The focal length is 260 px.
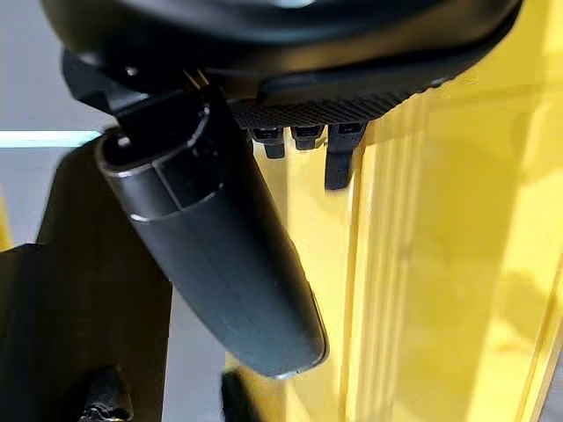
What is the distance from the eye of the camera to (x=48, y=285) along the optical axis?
0.201 meters

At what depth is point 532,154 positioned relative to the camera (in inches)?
6.72

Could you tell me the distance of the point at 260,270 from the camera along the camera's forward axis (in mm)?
68

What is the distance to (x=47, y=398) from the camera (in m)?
0.200

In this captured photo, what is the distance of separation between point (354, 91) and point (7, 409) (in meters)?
0.273

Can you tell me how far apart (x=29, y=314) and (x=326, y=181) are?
0.219m

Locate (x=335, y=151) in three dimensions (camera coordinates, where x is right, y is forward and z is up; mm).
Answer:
(25, 121, 31)

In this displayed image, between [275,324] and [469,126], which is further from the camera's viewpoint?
[469,126]

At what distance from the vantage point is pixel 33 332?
184 millimetres

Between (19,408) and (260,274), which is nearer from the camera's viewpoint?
(260,274)

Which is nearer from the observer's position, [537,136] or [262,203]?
[262,203]

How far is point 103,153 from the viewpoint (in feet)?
0.179

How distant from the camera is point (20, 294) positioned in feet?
0.586

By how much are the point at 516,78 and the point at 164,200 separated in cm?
22.3

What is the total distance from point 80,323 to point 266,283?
241mm

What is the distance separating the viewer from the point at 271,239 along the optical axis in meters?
0.068

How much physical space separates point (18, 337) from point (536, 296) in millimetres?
353

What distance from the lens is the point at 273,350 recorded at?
0.260 ft

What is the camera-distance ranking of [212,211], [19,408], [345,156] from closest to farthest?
[212,211] → [345,156] → [19,408]

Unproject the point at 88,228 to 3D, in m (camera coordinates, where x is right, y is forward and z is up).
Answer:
(-0.186, 0.256, -0.008)

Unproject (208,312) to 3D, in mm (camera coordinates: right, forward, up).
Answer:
(-19, 70, -24)

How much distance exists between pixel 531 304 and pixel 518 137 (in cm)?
11.7

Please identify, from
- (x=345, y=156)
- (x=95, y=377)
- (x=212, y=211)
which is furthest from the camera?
(x=95, y=377)
